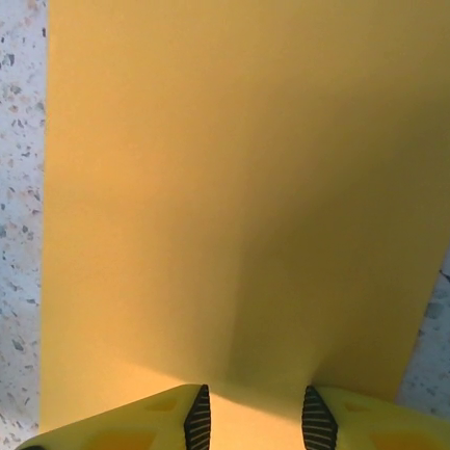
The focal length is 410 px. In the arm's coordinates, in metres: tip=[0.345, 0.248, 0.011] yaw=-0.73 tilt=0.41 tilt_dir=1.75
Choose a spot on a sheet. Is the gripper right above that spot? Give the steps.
Sheet: at (262, 156)
Where the gripper would land: (263, 396)
Gap right in the picture ~ 0.002 m
Gap up in the picture ~ 0.055 m
Picture right, in the arm's axes = (cos(yaw), sin(yaw)) = (cos(-0.73), sin(-0.73)) = (0.745, -0.667)
Picture up, in the arm's axes = (-sin(yaw), cos(yaw)) = (0.667, 0.745)
Move = gap right * picture right + gap up * picture up = 0.002 * (0.745, -0.667) + 0.055 * (0.667, 0.745) = (0.038, 0.040) m
Target = tip + move = (0.345, 0.248) + (0.038, 0.040) = (0.383, 0.288) m
Length of the move = sqrt(0.038**2 + 0.040**2) = 0.055 m
Lined up (within 0.02 m)? 0.055 >= 0.02, so no
